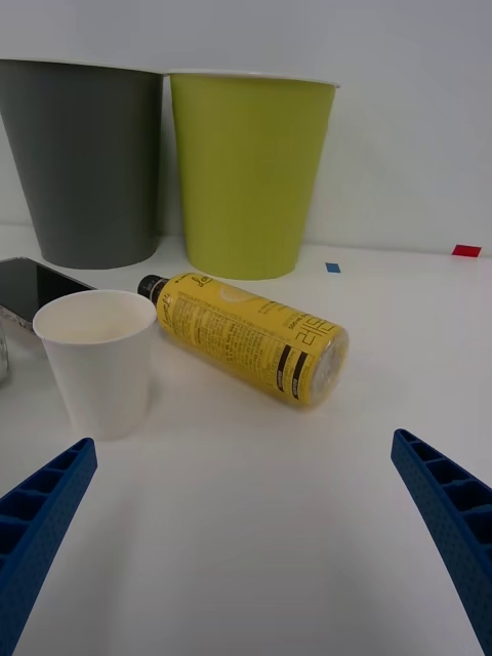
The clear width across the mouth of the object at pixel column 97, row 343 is 6.8cm.
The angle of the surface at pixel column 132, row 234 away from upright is 5°.
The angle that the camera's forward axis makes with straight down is 61°.
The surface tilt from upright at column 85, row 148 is 8°.
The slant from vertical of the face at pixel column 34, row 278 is 89°.
